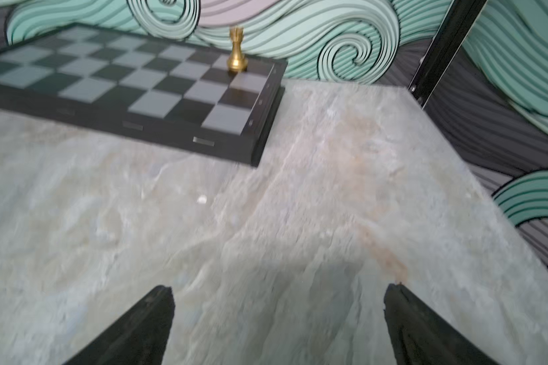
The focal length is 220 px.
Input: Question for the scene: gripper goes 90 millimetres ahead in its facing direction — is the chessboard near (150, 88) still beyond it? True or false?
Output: True.
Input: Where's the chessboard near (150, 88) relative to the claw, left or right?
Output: Left.
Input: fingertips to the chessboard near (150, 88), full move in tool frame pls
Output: 150 millimetres left, 49 millimetres up, 212 millimetres forward.
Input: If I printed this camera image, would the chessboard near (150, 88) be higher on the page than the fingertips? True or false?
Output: True.
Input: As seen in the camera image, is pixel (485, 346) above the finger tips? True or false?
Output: False.
